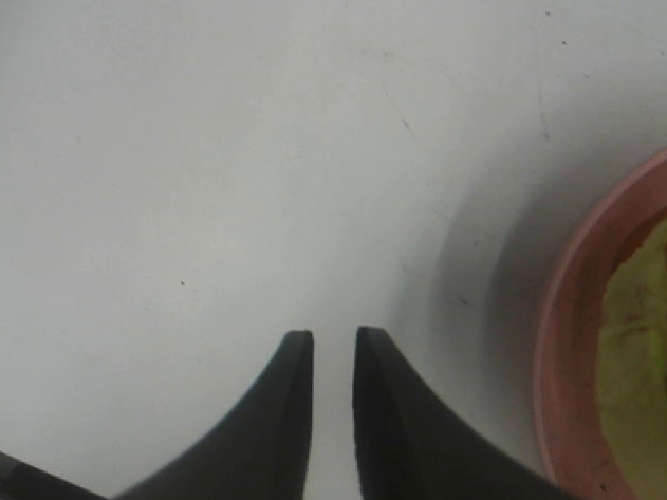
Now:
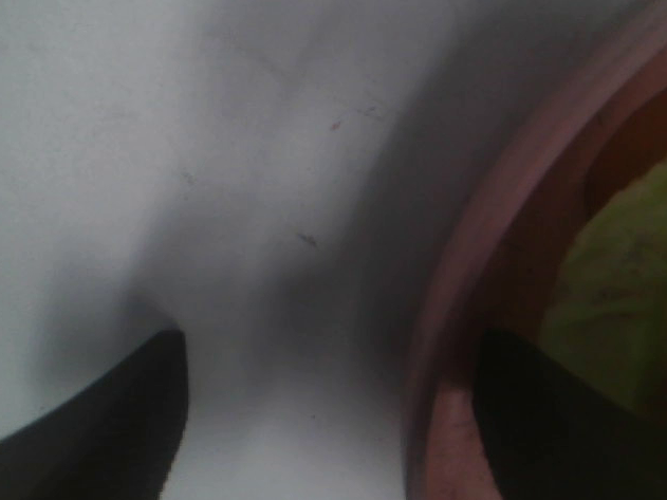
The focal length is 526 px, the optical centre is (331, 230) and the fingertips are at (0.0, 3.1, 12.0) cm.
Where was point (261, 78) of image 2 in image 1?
[439, 222]
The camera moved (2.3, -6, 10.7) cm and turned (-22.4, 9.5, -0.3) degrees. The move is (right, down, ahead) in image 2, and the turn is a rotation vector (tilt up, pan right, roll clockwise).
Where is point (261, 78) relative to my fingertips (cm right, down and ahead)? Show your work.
Match in image 1: (439, 222)
Lens distortion: small
With the camera's turn undone = (439, 222) rotated by (22.4, -9.5, 0.3) degrees = (355, 6)
Parallax in x = 355 - 261 = 94 px
Pixels from centre = 355 - 331 = 24 px
Depth = (focal length · move right - pixels from centre · move ahead) / parallax = (526 · 2.3 - 24 · 10.7) / 94 = (1209.8 - 256.8) / 94 = 953 / 94 = 10.1 cm
Right of the camera = (x - centre x) · depth / focal length = (261 - 331) · 10.1 / 526 = -1.3 cm
Down from the camera = (y - centre y) · depth / focal length = (78 - 230) · 10.1 / 526 = -2.9 cm
From the fingertips = (right, down, depth) - fingertips = (-1.3, -2.9, 10.1) - (0.0, 3.1, 12.0) = (-1.3, -6.0, -1.9) cm
Between the fingers? no
